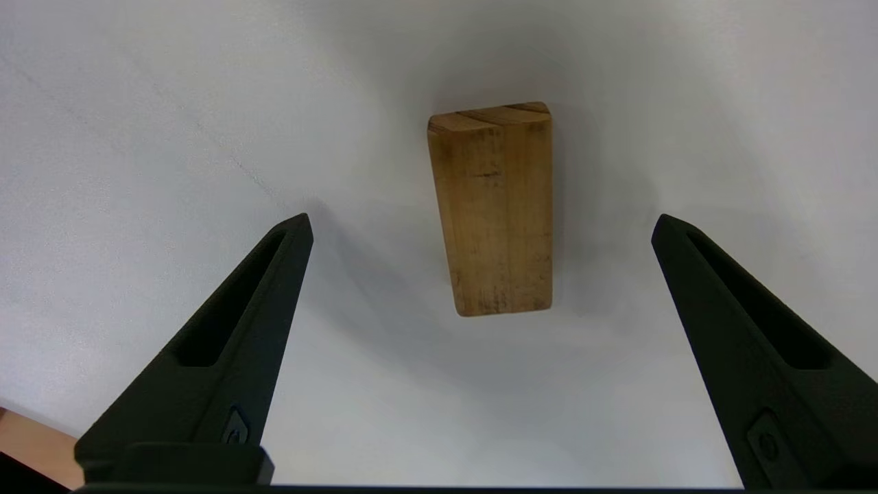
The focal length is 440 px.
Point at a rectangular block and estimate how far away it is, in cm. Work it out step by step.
Location: (495, 205)
Endpoints: (440, 218), (552, 204)
Span in pixels = √((552 − 440)² + (218 − 204)²) = 113 px
Real span ≈ 2.9 cm
Distance from the camera = focal length × real span ÷ span in pixels = 440 × 2.9 ÷ 113 = 11.3 cm
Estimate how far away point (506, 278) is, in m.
0.124
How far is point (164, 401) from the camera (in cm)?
6.9
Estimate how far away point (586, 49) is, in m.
0.112
